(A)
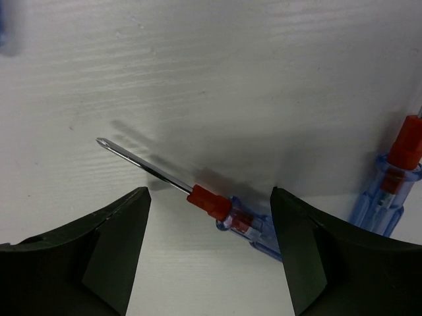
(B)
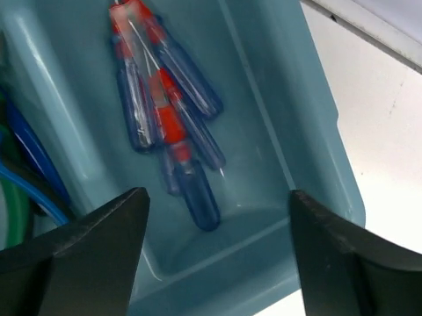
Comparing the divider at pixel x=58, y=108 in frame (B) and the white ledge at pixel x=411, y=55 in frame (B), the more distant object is the white ledge.
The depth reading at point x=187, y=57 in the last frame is 24.3cm.
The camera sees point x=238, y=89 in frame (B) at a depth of 23.0cm.
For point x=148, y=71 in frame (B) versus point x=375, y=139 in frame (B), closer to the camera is point x=148, y=71 in frame (B).
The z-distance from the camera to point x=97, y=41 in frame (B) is 23.9cm.
